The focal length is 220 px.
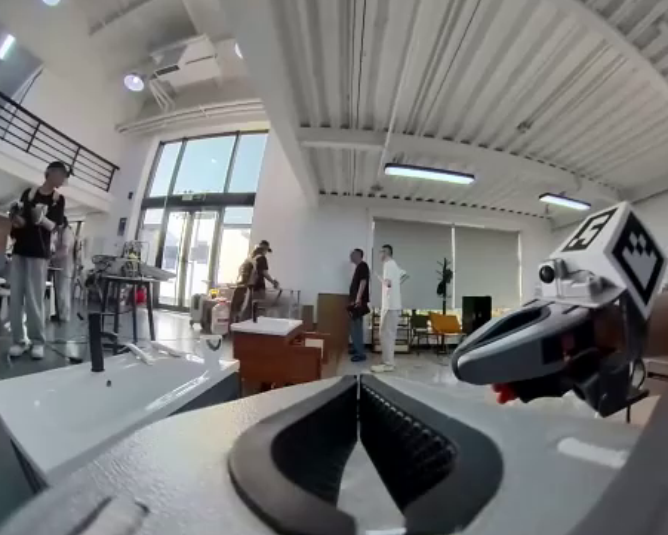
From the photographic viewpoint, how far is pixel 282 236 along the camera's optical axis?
4.211 m

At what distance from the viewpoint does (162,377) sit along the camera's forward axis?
1.895 feet

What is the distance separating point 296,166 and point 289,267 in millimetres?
1915

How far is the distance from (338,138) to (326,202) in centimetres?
198.0

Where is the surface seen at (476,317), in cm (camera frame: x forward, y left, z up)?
(357.6, -259.5, -94.6)

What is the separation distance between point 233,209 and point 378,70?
4.111 m

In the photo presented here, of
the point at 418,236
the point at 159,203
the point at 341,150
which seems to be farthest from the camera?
the point at 159,203

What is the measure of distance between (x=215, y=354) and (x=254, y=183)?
15.358 ft

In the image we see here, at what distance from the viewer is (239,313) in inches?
130.70

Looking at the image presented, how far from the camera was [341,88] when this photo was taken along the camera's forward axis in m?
1.753

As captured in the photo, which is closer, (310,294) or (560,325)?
(560,325)

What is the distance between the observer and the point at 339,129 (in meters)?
2.290

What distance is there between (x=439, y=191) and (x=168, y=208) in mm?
5992

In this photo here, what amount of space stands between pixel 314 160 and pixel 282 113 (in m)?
1.269

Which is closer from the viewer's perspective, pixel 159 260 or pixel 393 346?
pixel 393 346

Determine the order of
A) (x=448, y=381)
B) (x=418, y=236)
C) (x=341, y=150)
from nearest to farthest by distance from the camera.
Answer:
(x=448, y=381)
(x=341, y=150)
(x=418, y=236)

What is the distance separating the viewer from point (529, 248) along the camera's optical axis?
3946mm

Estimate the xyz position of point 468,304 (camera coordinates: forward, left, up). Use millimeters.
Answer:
(3706, -2506, -708)

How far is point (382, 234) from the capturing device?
4.218m

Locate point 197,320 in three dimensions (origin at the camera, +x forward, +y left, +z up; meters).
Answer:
(3.418, 2.257, -0.873)

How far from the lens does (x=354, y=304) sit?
3.272 meters

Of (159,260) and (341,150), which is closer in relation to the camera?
(341,150)

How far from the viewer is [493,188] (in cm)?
316.6
